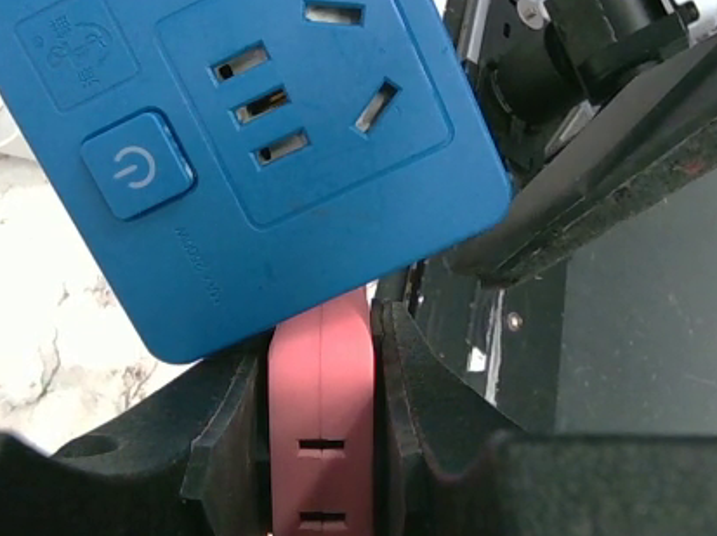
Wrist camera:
Query: In this image, which is closer: the spot at pixel (276, 304) or the spot at pixel (526, 108)?
Result: The spot at pixel (276, 304).
Query: Given the spot at pixel (221, 493) and the spot at pixel (266, 486), return the one closer to the camera.
Result: The spot at pixel (221, 493).
Query: What depth does the camera see the spot at pixel (235, 292) at?
Result: Approx. 9.9 cm.
Query: Going by depth from the camera, is the spot at pixel (448, 444) the nearer one relative to the spot at pixel (301, 325)? Return a boolean.
Result: True
Query: Estimate how far the spot at pixel (301, 325) lies from the spot at pixel (235, 292) in the physical scene.
Result: Approx. 1.2 cm.
